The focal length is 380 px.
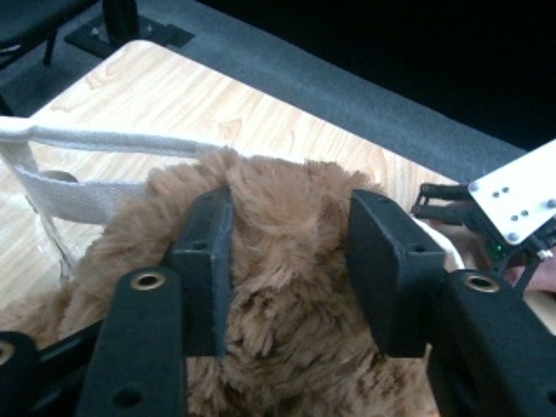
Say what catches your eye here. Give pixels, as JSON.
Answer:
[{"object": "brown plush toy", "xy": [297, 216]}]

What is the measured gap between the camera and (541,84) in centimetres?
116.2

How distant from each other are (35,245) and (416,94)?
137.7 centimetres

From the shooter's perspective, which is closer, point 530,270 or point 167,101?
point 530,270

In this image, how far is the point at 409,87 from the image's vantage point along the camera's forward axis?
139.2 cm

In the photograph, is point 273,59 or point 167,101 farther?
point 273,59

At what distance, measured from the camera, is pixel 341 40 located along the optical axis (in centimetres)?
139.5

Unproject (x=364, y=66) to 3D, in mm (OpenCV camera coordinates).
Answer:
(319, -529, 1428)

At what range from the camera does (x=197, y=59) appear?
1.457 metres

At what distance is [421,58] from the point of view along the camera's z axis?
1.293 m

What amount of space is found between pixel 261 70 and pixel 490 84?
0.804 m

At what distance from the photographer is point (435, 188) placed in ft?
1.181

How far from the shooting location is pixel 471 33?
45.40 inches

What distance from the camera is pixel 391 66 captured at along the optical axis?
1.366 m

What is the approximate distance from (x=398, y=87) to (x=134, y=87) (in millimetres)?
1189

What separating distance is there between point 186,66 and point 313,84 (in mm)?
1110

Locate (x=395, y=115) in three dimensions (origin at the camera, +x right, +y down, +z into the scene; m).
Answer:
(0.456, -0.364, 1.505)

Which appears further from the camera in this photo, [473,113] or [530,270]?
[473,113]
